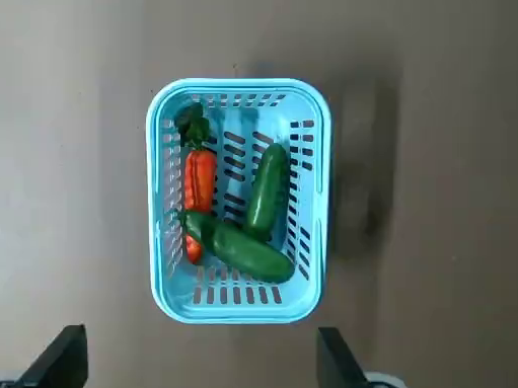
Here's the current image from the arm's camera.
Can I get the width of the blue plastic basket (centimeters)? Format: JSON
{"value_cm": 19.6}
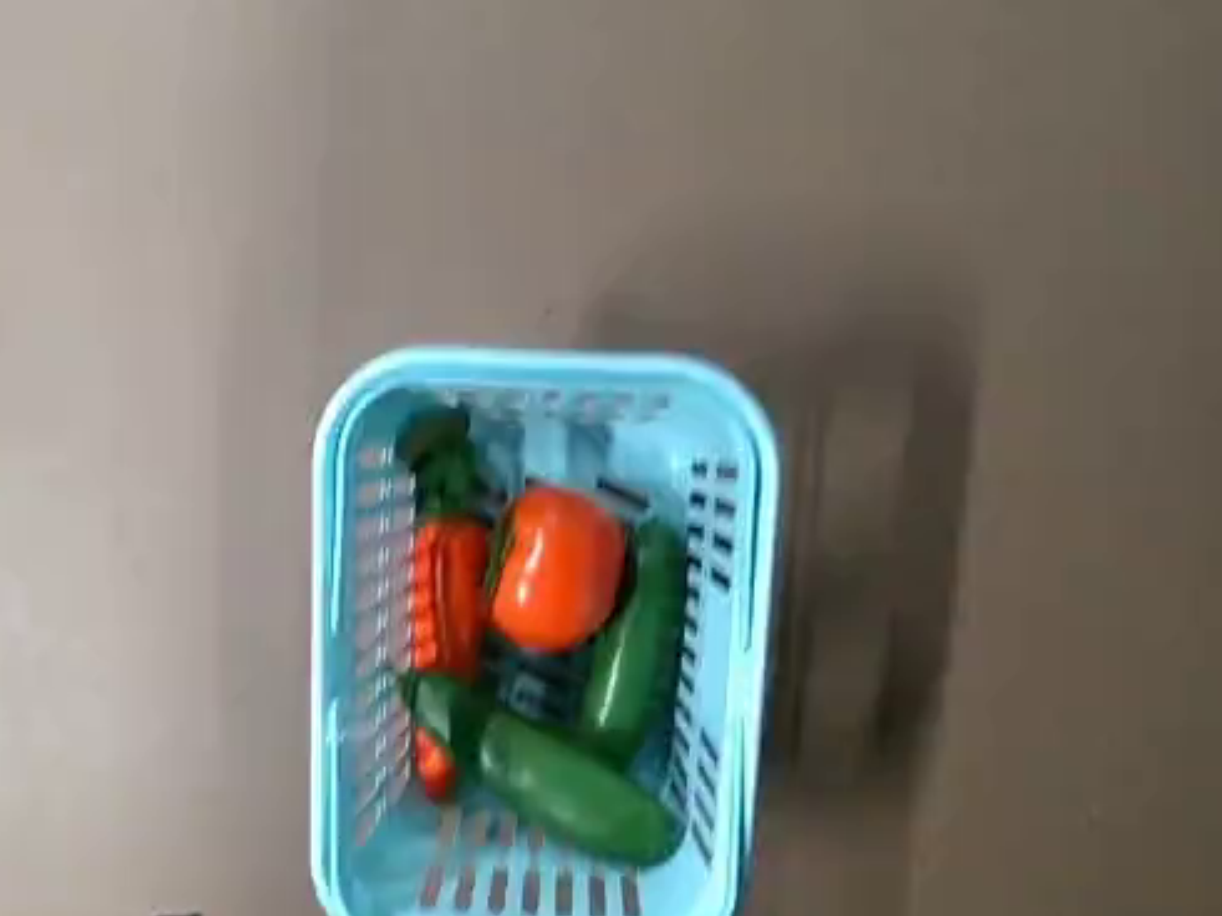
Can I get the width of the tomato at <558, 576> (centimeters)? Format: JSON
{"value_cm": 6.4}
